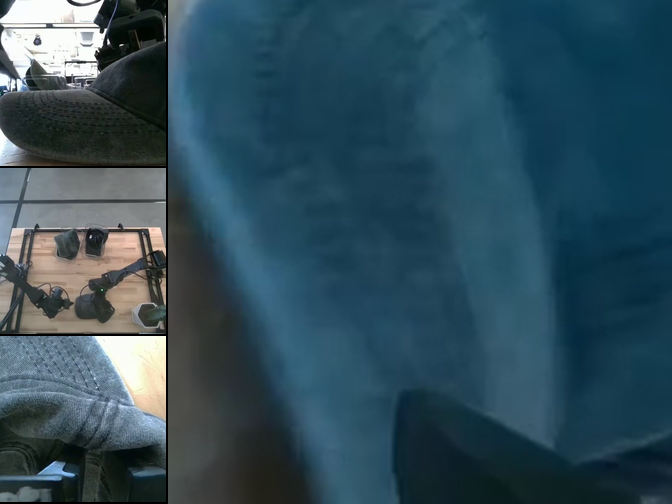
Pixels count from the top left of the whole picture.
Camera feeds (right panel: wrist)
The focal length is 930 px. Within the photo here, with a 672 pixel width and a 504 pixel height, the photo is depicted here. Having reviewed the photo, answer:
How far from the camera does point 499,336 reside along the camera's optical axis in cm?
19.7

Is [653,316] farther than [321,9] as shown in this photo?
Yes

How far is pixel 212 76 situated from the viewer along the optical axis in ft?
0.495

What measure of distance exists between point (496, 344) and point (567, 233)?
3.5cm

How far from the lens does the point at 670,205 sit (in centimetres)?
21.8

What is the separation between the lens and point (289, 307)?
6.31 inches

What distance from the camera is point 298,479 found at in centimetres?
19.1

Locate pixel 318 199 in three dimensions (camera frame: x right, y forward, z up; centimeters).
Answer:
(-1.8, 16.7, 0.9)

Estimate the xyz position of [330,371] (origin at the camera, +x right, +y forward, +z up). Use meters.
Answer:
(-0.016, 0.166, -0.021)

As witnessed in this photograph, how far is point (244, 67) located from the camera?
156 millimetres

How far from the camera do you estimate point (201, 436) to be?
164 millimetres

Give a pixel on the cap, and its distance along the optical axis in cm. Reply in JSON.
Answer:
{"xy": [478, 230], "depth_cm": 19.4}

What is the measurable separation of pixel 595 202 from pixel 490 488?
13.8cm

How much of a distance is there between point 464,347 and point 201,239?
58 mm

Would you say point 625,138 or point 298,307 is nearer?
point 298,307

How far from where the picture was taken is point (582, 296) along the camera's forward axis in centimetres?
22.0

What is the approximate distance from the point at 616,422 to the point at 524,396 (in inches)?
1.28
